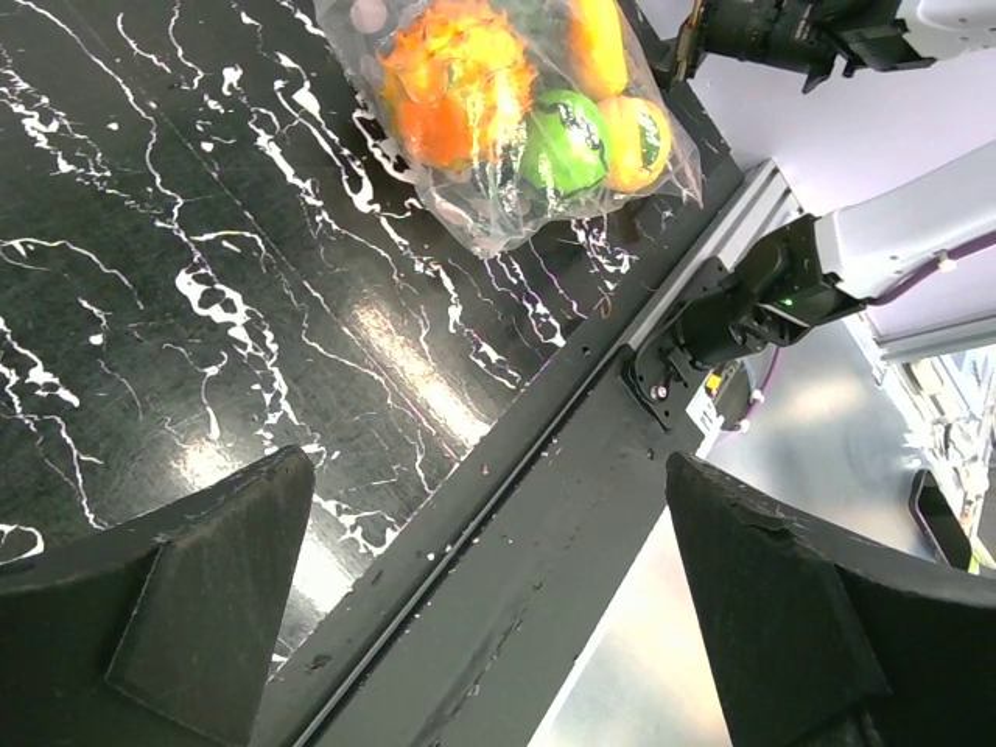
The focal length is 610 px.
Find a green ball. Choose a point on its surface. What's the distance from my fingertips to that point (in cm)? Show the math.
Where the fingertips would meet: at (492, 458), depth ≈ 14.9 cm
Green ball: at (565, 156), depth ≈ 41.8 cm
Forward = object depth − fingertip depth = 41.8 − 14.9 = 26.9 cm
Right of the fingertips ≈ 4.7 cm
Down from the fingertips ≈ -17.3 cm
Total distance = √(forward² + right² + down²) = √(26.9² + 4.7² + (-17.3)²) = 32.3 cm
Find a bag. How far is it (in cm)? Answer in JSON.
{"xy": [526, 117], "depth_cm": 40.1}
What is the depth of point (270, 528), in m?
0.12
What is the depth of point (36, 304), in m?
0.31
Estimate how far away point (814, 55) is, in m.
0.50
